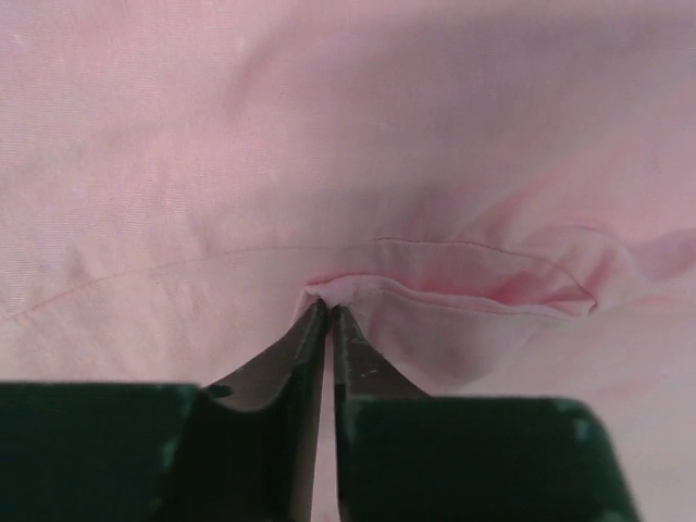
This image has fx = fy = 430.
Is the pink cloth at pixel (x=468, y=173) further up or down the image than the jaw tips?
Up

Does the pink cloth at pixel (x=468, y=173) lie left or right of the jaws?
Right

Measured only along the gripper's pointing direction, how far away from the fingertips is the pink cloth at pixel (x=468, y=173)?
Approx. 3 cm

